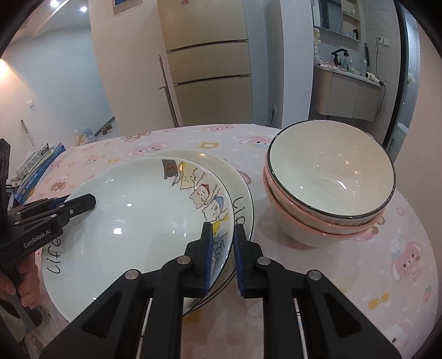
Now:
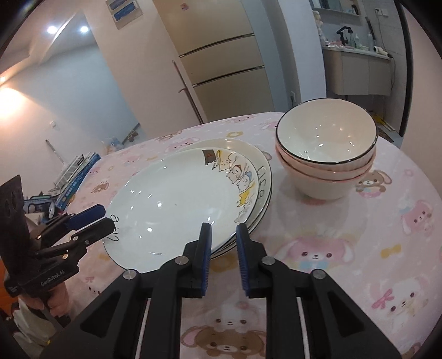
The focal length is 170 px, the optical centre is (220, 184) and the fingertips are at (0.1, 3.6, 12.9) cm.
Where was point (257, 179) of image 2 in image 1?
[233, 214]
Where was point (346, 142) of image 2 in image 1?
[351, 179]
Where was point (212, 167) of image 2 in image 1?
[172, 183]
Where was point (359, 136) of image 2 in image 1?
[369, 175]
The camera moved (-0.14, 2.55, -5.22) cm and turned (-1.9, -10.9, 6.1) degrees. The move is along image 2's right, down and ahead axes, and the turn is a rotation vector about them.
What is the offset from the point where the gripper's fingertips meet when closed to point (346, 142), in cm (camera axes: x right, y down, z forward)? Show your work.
Same point in image 1: (351, 179)
Lens distortion: large, but it mostly cancels out here
Corrected for the turn = (351, 179) rotated by (1.9, 10.9, -6.1) degrees = (411, 153)
Parallax in x = 411 - 346 = 65 px
Pixels from centre = 411 - 220 = 191 px
Depth = (focal length * move right - pixels from centre * move ahead) / parallax = (170 * (-0.14) - 191 * (-5.22)) / 65 = (-23.8 - (-997.02)) / 65 = 973.22 / 65 = 15.0 cm
Right of the camera ~ 14.4 cm
Down from the camera ~ -4.8 cm
From the fingertips = (right, down, depth) - fingertips = (14.4, -4.8, 15.0) - (0.1, 3.6, 12.9) = (14.3, -8.4, 2.1) cm
Between the fingers? no
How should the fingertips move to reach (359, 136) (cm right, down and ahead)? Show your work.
Same point in image 1: (369, 175)
Lens distortion: large, but it mostly cancels out here
Corrected for the turn = (369, 175) rotated by (1.9, 10.9, -6.1) degrees = (437, 145)
Parallax in x = 437 - 359 = 78 px
Pixels from centre = 437 - 220 = 217 px
Depth = (focal length * move right - pixels from centre * move ahead) / parallax = (170 * (-0.14) - 217 * (-5.22)) / 78 = (-23.8 - (-1132.74)) / 78 = 1108.94 / 78 = 14.2 cm
Right of the camera ~ 16.2 cm
Down from the camera ~ -5.6 cm
From the fingertips = (right, down, depth) - fingertips = (16.2, -5.6, 14.2) - (0.1, 3.6, 12.9) = (16.1, -9.2, 1.3) cm
Between the fingers? no
